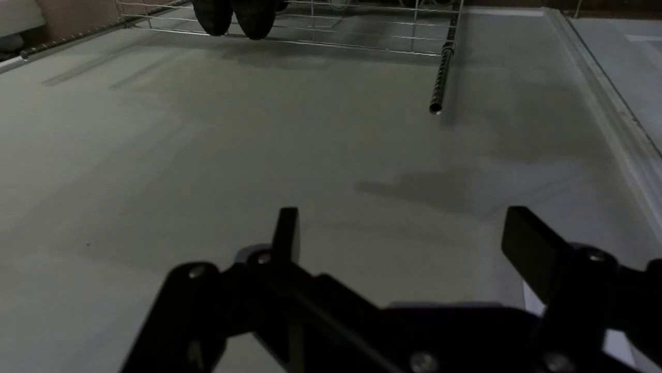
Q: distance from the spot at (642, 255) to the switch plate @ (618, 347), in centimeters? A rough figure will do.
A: Somewhere around 14 cm.
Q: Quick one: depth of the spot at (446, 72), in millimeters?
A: Approximately 757 mm.
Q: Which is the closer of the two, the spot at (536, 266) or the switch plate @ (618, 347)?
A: The closer one is the spot at (536, 266).
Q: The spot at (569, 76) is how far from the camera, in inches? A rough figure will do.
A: Roughly 32 in.
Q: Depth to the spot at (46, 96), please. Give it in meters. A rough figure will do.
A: That's 0.81 m.
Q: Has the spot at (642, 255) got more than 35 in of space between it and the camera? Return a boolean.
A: false
